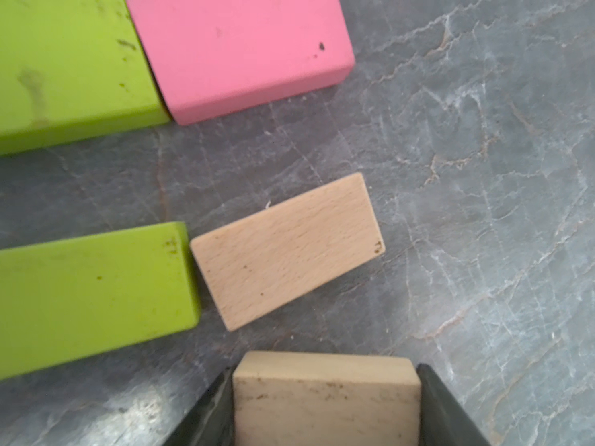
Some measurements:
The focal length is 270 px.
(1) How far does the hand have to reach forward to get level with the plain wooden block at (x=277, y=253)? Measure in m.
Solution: 0.013
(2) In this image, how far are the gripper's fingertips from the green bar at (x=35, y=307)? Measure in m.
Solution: 0.085
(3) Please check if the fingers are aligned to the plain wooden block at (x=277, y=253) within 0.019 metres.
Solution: no
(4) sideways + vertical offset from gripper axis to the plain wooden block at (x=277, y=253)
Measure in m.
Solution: left: 0.015, up: 0.043
